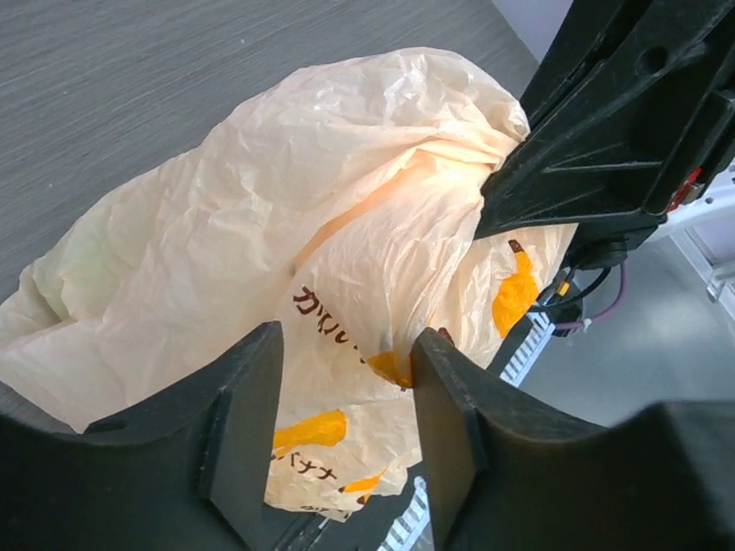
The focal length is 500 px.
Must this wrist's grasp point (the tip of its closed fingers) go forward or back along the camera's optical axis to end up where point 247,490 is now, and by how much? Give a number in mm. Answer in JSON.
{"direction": "back", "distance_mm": 48}

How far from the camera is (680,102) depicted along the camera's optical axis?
173 millimetres

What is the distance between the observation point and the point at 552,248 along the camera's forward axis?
0.689 feet

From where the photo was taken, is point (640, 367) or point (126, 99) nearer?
point (126, 99)

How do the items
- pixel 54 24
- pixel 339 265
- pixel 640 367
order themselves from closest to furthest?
pixel 339 265 → pixel 54 24 → pixel 640 367

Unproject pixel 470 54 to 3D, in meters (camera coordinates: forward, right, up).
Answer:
(0.615, 0.127, 0.273)

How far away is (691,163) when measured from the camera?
183mm

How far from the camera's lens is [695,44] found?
15.1 centimetres

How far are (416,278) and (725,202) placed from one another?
0.376m

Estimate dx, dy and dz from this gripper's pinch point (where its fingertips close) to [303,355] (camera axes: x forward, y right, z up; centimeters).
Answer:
(1.4, -1.4, -0.8)

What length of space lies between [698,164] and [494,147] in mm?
79

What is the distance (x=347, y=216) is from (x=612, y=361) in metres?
0.509

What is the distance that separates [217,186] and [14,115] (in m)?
0.279

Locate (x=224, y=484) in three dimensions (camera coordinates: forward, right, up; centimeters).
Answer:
(8.3, -2.4, -3.5)

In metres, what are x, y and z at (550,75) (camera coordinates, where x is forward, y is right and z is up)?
(0.178, 0.065, 0.071)

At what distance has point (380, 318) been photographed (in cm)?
14.7

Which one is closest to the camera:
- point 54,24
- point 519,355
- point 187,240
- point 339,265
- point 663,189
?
point 339,265

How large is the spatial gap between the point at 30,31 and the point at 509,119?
38.6 centimetres

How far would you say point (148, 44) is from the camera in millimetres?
412

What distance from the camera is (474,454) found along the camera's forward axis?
74mm

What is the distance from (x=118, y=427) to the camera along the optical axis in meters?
0.073

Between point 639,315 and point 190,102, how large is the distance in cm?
55.8

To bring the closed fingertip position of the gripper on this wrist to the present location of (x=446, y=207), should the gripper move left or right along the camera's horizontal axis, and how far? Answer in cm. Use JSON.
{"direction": "right", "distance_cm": 3.2}

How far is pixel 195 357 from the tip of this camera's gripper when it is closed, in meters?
0.067

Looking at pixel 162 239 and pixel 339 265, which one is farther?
pixel 162 239

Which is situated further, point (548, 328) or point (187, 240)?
point (548, 328)

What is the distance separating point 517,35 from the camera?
0.678 meters
